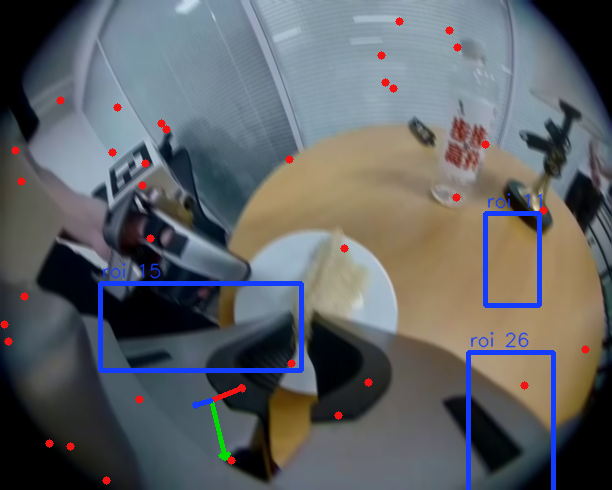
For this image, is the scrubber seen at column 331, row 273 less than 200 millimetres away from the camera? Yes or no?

Yes.

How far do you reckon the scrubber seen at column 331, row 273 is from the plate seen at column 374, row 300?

Approximately 56 millimetres.

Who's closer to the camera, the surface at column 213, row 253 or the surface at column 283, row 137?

The surface at column 213, row 253.

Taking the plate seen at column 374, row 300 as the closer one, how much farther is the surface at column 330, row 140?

Approximately 334 millimetres.

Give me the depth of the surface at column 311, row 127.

Approximately 581 millimetres.

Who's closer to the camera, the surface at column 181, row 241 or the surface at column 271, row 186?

The surface at column 181, row 241.

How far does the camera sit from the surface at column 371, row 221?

Approximately 196 millimetres.

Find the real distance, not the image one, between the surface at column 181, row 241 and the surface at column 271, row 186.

Approximately 287 millimetres.

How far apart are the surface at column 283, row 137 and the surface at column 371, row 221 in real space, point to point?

Approximately 731 millimetres.

